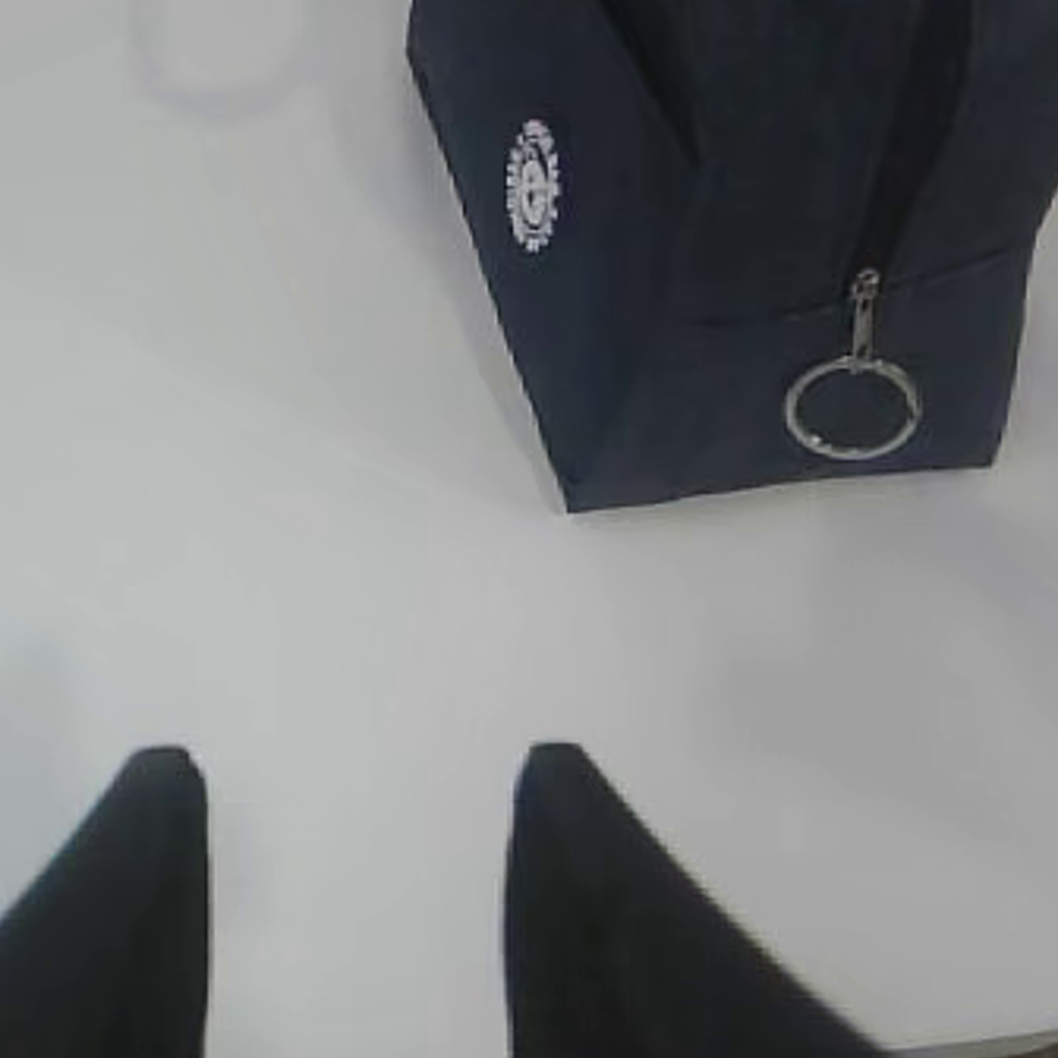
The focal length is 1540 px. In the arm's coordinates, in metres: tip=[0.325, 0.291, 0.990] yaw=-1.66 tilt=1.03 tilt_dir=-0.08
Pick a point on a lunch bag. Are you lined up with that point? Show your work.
Lunch bag: pixel (798, 61)
Spot straight below the gripper: below the picture
Error right in the picture ~ 0.090 m
Error up in the picture ~ 0.210 m
Picture right, in the arm's axes = (cos(yaw), sin(yaw)) = (cos(-1.66), sin(-1.66)) = (-0.089, -0.996)
Picture up, in the arm's axes = (-sin(yaw), cos(yaw)) = (0.996, -0.089)
Move = error right * picture right + error up * picture up = 0.090 * (-0.089, -0.996) + 0.210 * (0.996, -0.089) = (0.201, -0.108) m
Goal = tip + move = (0.325, 0.291) + (0.201, -0.108) = (0.526, 0.183) m
Distance to move = sqrt(0.201**2 + (-0.108)**2) = 0.228 m
Lined up (within 0.02 m)? 0.228 >= 0.02, so no
